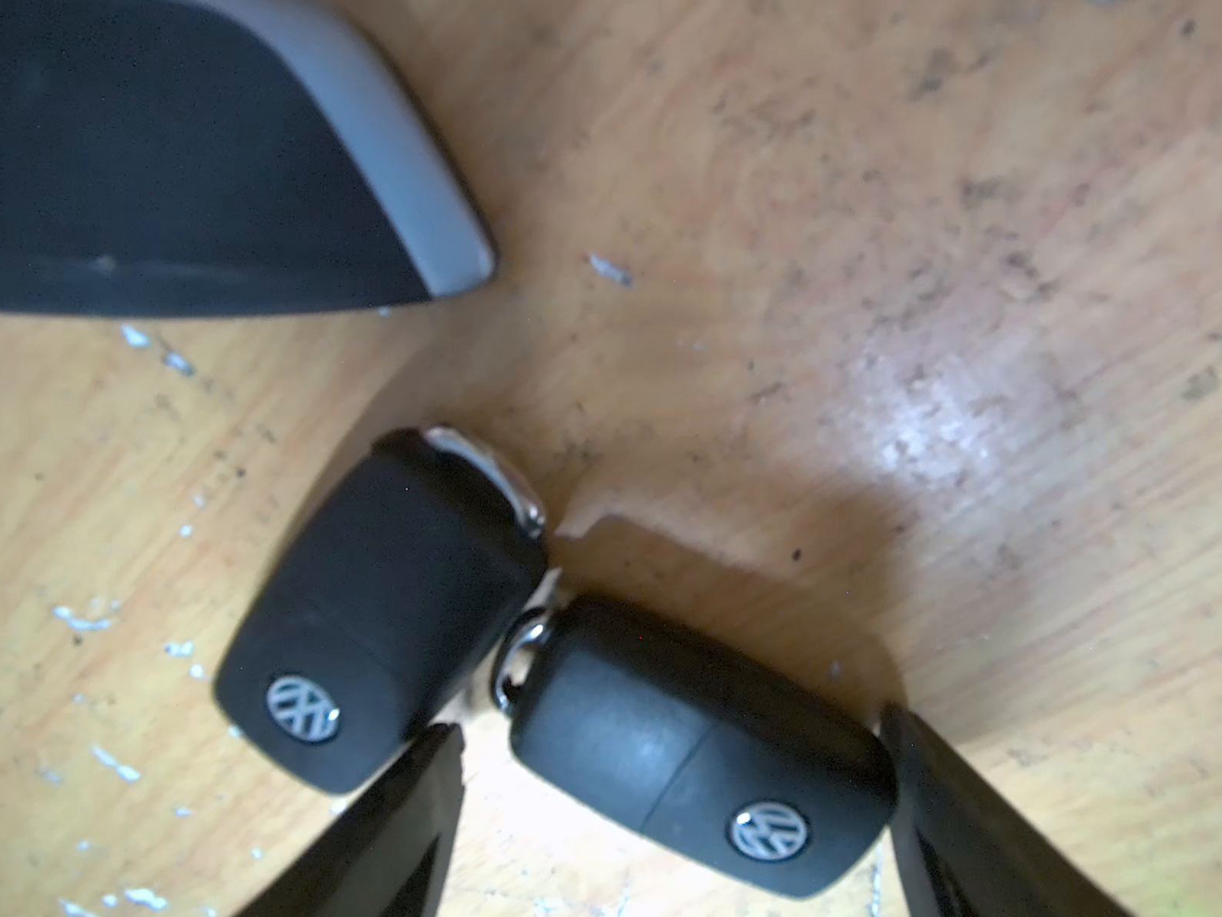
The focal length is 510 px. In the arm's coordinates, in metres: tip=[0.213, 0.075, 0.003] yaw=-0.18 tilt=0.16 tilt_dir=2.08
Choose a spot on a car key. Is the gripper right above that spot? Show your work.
Car key: pixel (698, 754)
Spot straight below the gripper: (662, 746)
Error right in the picture ≈ 0.007 m
Error up in the picture ≈ 0.013 m
Picture right, in the arm's axes = (cos(yaw), sin(yaw)) = (cos(-0.18), sin(-0.18)) = (0.984, -0.179)
Picture up, in the arm's axes = (-sin(yaw), cos(yaw)) = (0.179, 0.984)
Move = error right · picture right + error up · picture up = 0.007 · (0.984, -0.179) + 0.013 · (0.179, 0.984) = (0.009, 0.012) m
Goal = tip + move = (0.213, 0.075) + (0.009, 0.012) = (0.222, 0.087) m
Length of the move = √(0.009² + 0.012²) = 0.015 m
Lined up (within 0.02 m)? 0.015 < 0.02, so yes
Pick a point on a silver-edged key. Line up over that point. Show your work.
Silver-edged key: pixel (178, 160)
Spot straight below the gripper: (662, 746)
Error right in the picture ≈ -0.054 m
Error up in the picture ≈ 0.090 m
Picture right, in the arm's axes = (cos(yaw), sin(yaw)) = (cos(-0.18), sin(-0.18)) = (0.984, -0.179)
Picture up, in the arm's axes = (-sin(yaw), cos(yaw)) = (0.179, 0.984)
Move = error right · picture right + error up · picture up = -0.054 · (0.984, -0.179) + 0.090 · (0.179, 0.984) = (-0.037, 0.098) m
Goal = tip + move = (0.213, 0.075) + (-0.037, 0.098) = (0.176, 0.173) m
Length of the move = √((-0.037)² + 0.098²) = 0.105 m
Already lined up (within 0.02 m)? 0.105 ≥ 0.02, so no
